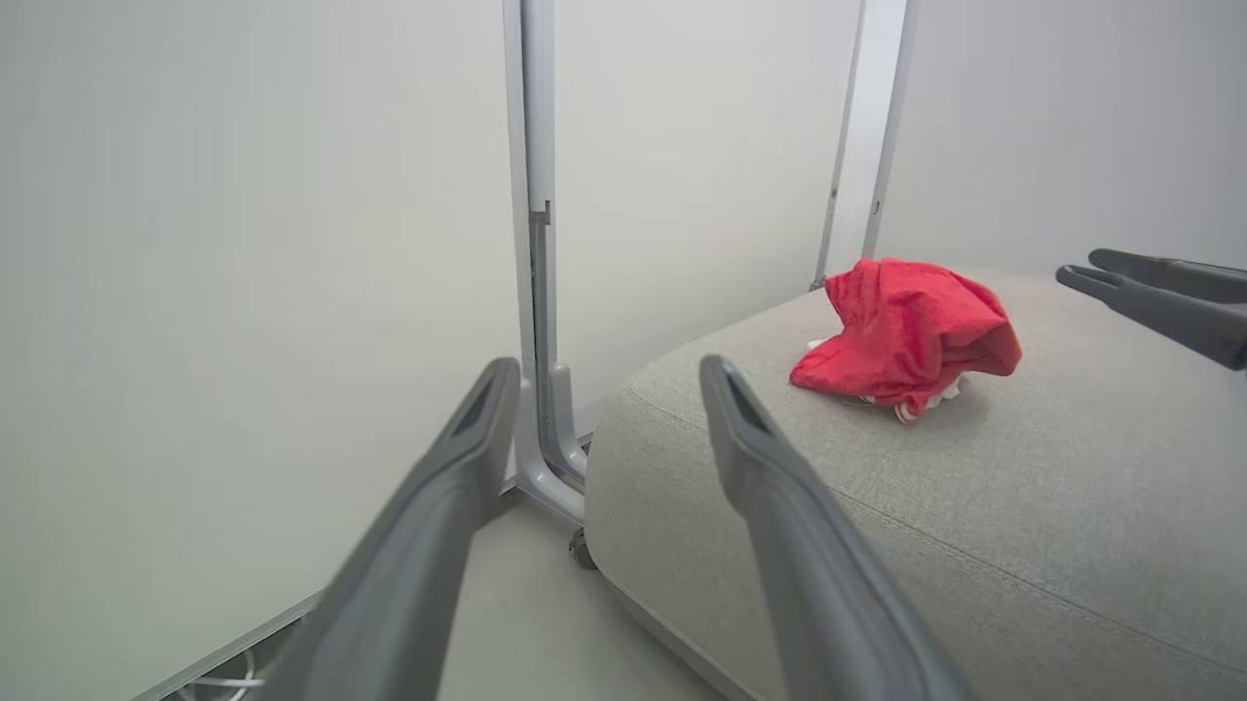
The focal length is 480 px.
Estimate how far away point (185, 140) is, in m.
0.374
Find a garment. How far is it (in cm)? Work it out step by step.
Location: (907, 331)
Endpoints: (893, 406), (937, 266)
Span in the image = √((937 − 893)² + (406 − 266)²) = 147 px
Real span ≈ 12.0 cm
Distance = focal length × real span ÷ span in the image = 480 × 12.0 ÷ 147 = 39.2 cm
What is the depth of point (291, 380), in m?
0.482
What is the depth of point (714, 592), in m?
0.419
